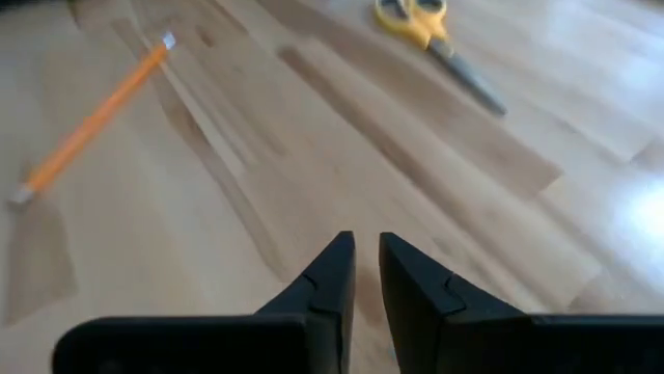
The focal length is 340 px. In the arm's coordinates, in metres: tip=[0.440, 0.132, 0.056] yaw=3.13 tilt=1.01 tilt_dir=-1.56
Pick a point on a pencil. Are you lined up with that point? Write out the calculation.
Pencil: pixel (47, 171)
Where the gripper would land if it went straight down: (365, 312)
Error right in the image ≈ -0.194 m
Error up in the image ≈ 0.083 m
Image right, in the arm's axes = (cos(yaw), sin(yaw)) = (cos(3.13), sin(3.13)) = (-1.000, 0.012)
Image up, in the arm's axes = (-sin(yaw), cos(yaw)) = (-0.012, -1.000)
Move = error right · image right + error up · image up = -0.194 · (-1.000, 0.012) + 0.083 · (-0.012, -1.000) = (0.193, -0.085) m
Target = tip + move = (0.440, 0.132) + (0.193, -0.085) = (0.633, 0.047) m
Length of the move = √(0.193² + (-0.085)²) = 0.211 m
Lined up (within 0.02 m)? 0.211 ≥ 0.02, so no
